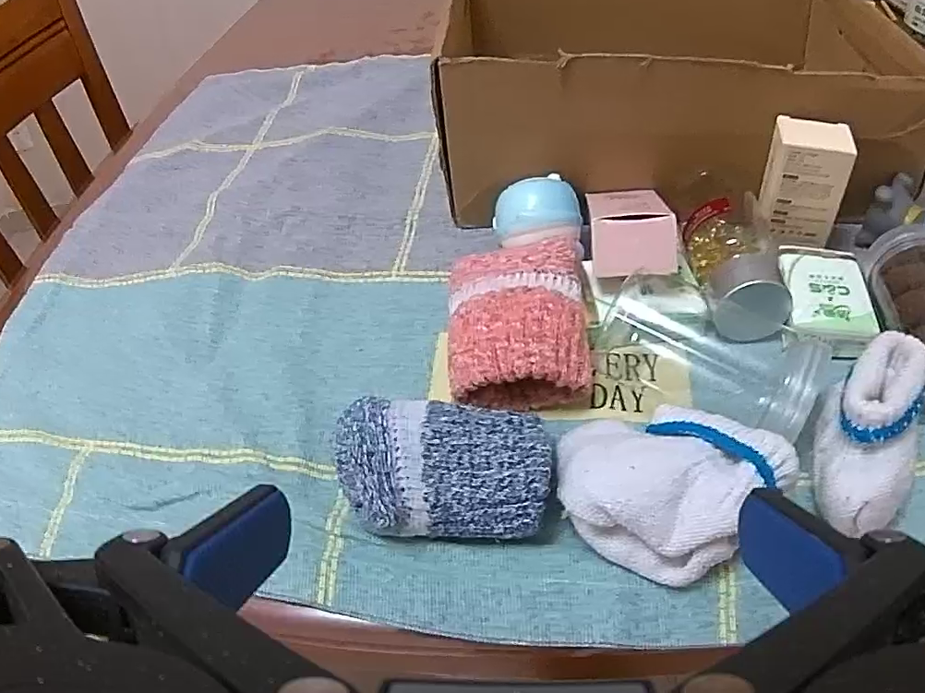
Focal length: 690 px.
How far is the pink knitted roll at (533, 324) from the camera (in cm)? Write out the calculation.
Actual size ≈ 6.0 cm
Edges: (448, 335), (584, 319)
Apparent size = √((584 - 448)² + (335 - 319)²) = 137 px
Depth = focal length × actual size / apparent size = 690 × 6.0 / 137 = 30.2 cm
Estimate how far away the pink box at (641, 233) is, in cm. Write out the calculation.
Actual size ≈ 3.8 cm
Edges: (591, 236), (677, 231)
Apparent size = √((677 - 591)² + (236 - 231)²) = 86 px
Depth = focal length × actual size / apparent size = 690 × 3.8 / 86 = 30.5 cm
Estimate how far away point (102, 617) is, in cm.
8.1
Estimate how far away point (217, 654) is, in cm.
6.5
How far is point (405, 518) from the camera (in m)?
0.24
